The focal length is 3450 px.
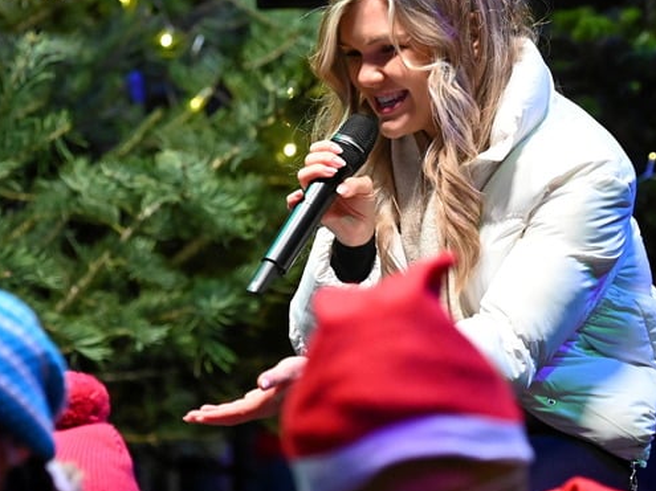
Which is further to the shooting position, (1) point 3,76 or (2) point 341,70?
(1) point 3,76

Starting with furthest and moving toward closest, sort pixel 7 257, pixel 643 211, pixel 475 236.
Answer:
pixel 643 211 → pixel 7 257 → pixel 475 236

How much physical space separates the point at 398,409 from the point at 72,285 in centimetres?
534

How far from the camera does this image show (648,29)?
941 centimetres

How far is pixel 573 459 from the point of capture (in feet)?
13.9

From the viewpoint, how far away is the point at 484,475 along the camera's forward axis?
2606mm

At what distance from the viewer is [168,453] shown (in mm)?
9549

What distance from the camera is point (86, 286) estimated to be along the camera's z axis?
25.7 ft

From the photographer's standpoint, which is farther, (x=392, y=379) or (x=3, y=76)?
(x=3, y=76)

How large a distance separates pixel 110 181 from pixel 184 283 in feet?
1.42

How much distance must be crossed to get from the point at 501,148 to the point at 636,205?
4.72 m

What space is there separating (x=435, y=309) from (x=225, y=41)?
6212 millimetres

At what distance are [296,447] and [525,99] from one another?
1.88 m

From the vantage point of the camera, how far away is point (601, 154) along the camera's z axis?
173 inches

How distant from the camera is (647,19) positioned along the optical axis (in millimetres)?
9422

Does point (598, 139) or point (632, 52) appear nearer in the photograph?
point (598, 139)

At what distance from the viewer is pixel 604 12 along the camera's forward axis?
956 centimetres

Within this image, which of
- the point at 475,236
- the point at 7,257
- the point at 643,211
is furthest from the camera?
the point at 643,211

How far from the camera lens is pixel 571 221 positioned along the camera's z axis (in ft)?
14.1

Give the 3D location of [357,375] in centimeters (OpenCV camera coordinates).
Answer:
(2, 10, 257)

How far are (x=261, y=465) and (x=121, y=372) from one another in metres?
1.68

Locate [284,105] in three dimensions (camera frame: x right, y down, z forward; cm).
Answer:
(-10, -34, 824)

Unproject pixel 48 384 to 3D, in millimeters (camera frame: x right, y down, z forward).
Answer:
(-243, 121, 2989)
